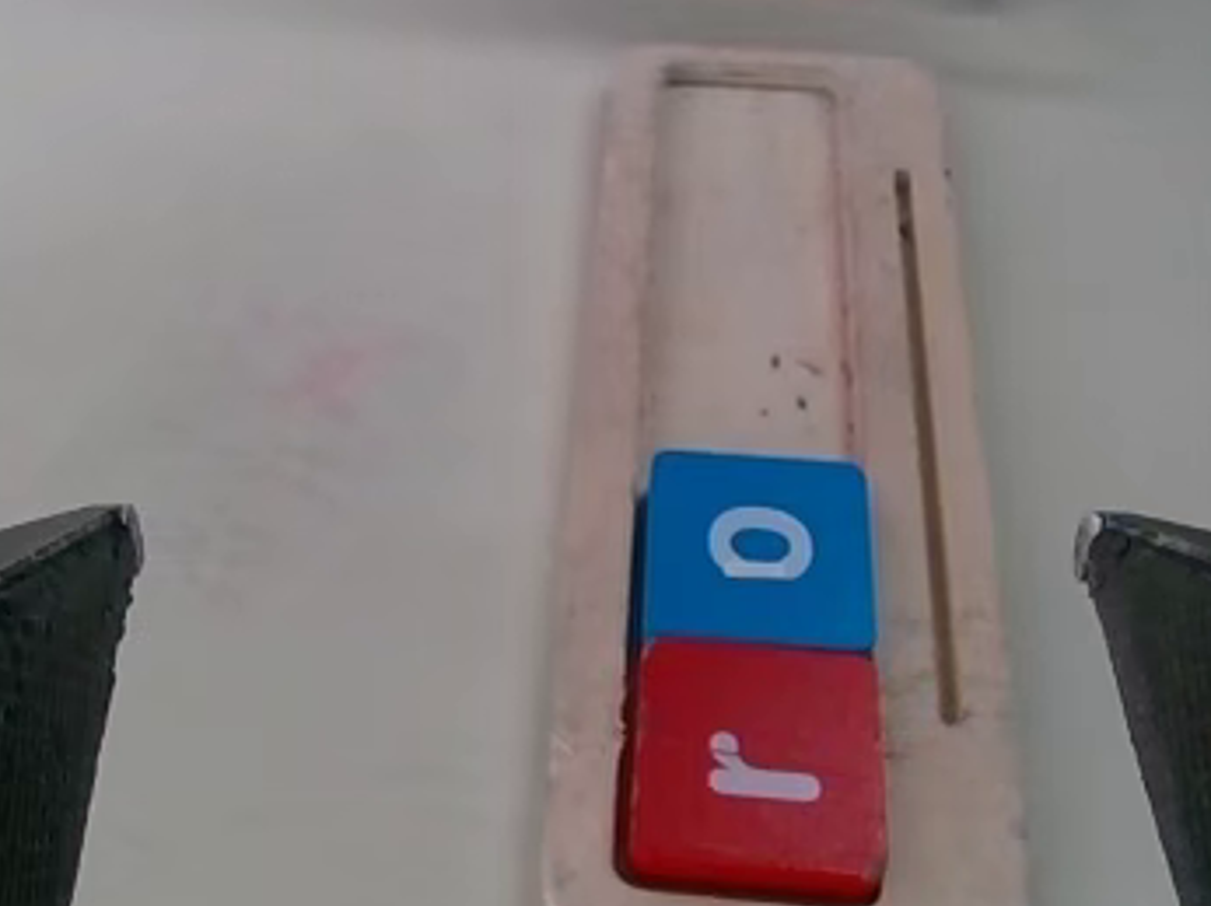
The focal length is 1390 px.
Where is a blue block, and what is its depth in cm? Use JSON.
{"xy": [754, 543], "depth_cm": 18.6}
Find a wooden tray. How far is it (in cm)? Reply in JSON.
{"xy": [771, 306], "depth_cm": 22.1}
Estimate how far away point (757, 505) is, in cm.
19.0
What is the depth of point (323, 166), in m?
0.247
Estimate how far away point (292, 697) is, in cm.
18.5
